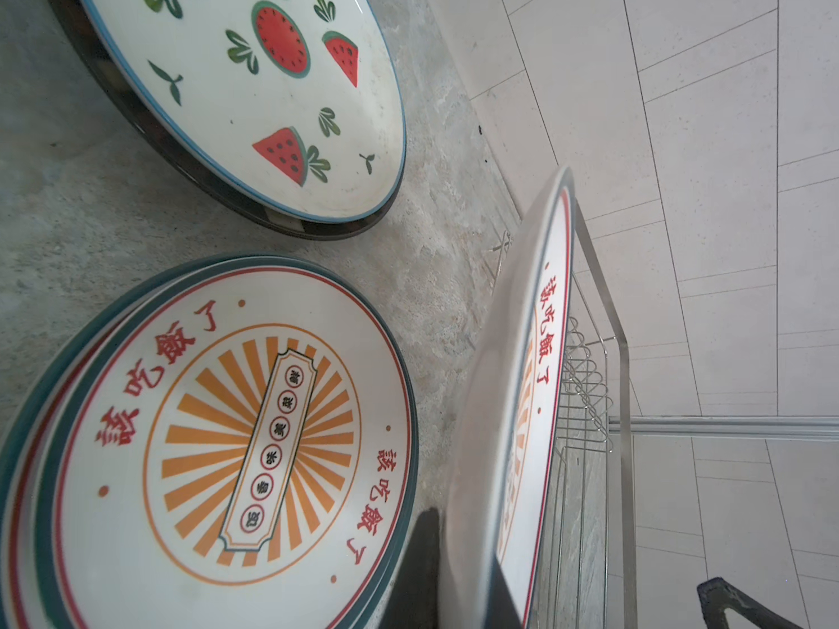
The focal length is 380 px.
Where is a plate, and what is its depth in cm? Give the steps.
Position in the image: (231, 461)
Endpoints: (51, 442), (416, 441)
Size in the image = √((416 - 51)² + (442 - 441)²) = 365 px
Actual size ≈ 17.7 cm
Distance from the camera = focal length × actual size / size in the image = 380 × 17.7 / 365 = 18.4 cm
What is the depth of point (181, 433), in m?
0.155
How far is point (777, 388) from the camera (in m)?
0.738
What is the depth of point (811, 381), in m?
0.701
